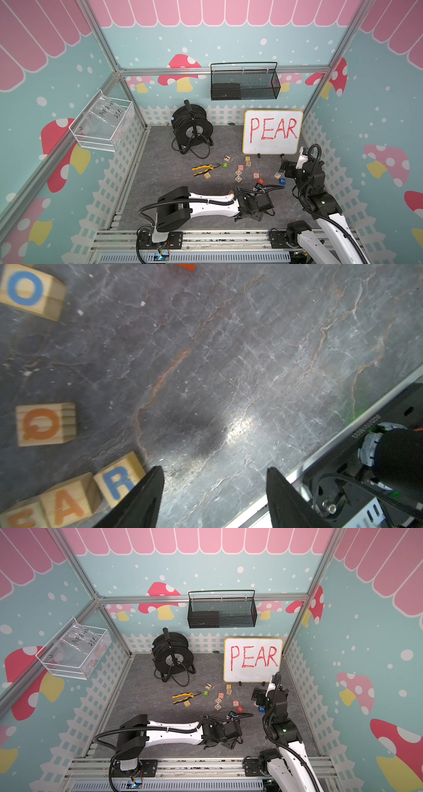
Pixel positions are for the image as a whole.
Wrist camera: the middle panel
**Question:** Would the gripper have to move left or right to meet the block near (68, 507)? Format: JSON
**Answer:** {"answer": "left"}

